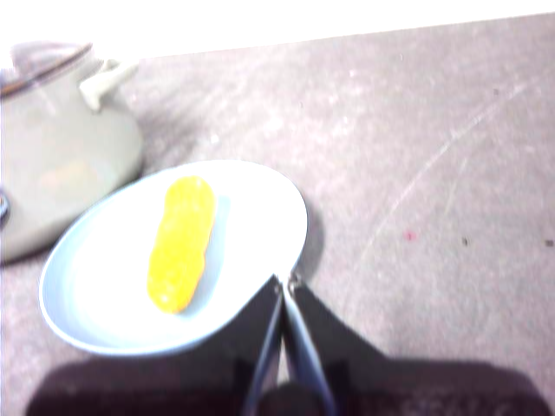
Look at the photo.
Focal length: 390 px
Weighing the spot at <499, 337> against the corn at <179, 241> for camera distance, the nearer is the spot at <499, 337>.
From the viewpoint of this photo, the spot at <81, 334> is 25 centimeters away.
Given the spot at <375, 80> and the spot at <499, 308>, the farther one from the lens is the spot at <375, 80>.
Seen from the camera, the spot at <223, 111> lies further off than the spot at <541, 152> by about 19 centimeters.
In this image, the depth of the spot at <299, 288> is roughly 12 centimeters.
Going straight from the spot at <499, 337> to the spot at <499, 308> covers 2 centimeters.
